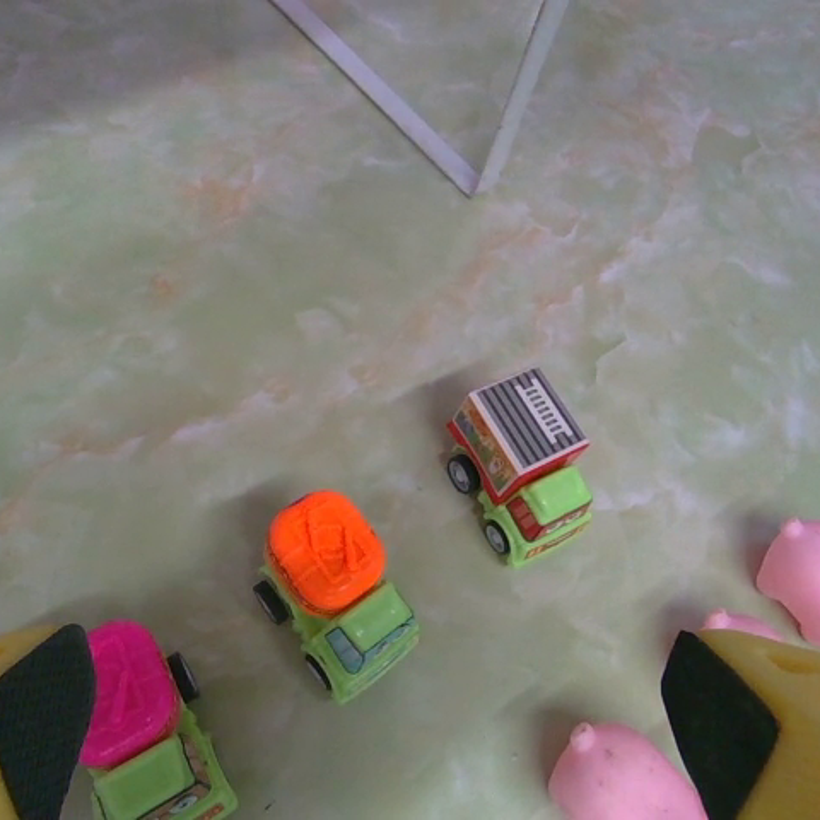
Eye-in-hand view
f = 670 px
Lengthwise, the orange-topped truck seen at [333, 590] comes in at around 52 millimeters.
The magenta-topped truck seen at [144, 726] is at a depth of 146 millimeters.
Relative to the camera, the orange-topped truck seen at [333, 590] sits at a depth of 165 millimeters.
The depth at the grey-topped truck seen at [520, 460] is 187 millimeters.
